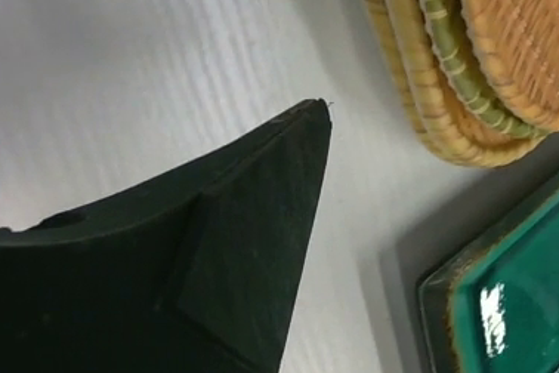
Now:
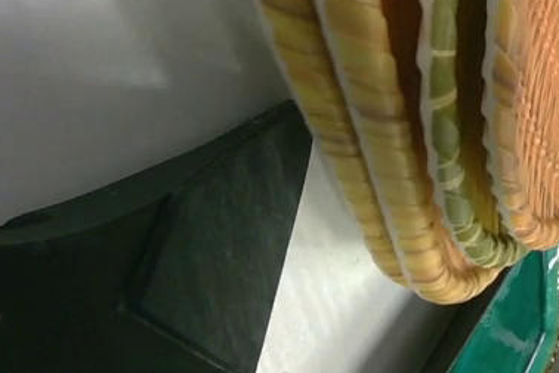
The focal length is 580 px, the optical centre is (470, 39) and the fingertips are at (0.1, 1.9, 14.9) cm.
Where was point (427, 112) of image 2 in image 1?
out of view
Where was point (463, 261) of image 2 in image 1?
[481, 127]
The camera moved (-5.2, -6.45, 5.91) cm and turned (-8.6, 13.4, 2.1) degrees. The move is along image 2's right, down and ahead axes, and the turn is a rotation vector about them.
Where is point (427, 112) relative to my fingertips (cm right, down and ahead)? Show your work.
Match in image 1: out of view, so can't triangulate
Depth by eye ~ 11.1 cm
Right of the camera = (x - centre x) * depth / focal length = (427 - 470) * 11.1 / 580 = -0.8 cm
Down from the camera = (y - centre y) * depth / focal length = (112 - 39) * 11.1 / 580 = 1.4 cm
From the fingertips = (right, down, depth) - fingertips = (-0.8, 1.4, 11.1) - (0.1, 1.9, 14.9) = (-0.9, -0.5, -3.8) cm
Would closing now pinch that exact spot? no
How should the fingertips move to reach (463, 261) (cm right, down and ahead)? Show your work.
Match in image 1: (481, 127)
Lens distortion: small
Corrected for the turn = (481, 127) rotated by (8.6, -13.4, -2.1) degrees = (346, 42)
Parallax in y = 42 - 261 = -219 px
Pixels from centre = 42 - 39 = 3 px
Depth = (focal length * move down - pixels from centre * move ahead) / parallax = (580 * (-6.45) - 3 * 5.91) / (-219) = (-3741 - 17.73) / (-219) = -3758.73 / (-219) = 17.2 cm
Right of the camera = (x - centre x) * depth / focal length = (463 - 470) * 17.2 / 580 = -0.2 cm
Down from the camera = (y - centre y) * depth / focal length = (261 - 39) * 17.2 / 580 = 6.6 cm
From the fingertips = (right, down, depth) - fingertips = (-0.2, 6.6, 17.2) - (0.1, 1.9, 14.9) = (-0.3, 4.7, 2.3) cm
Would closing now pinch that exact spot? no
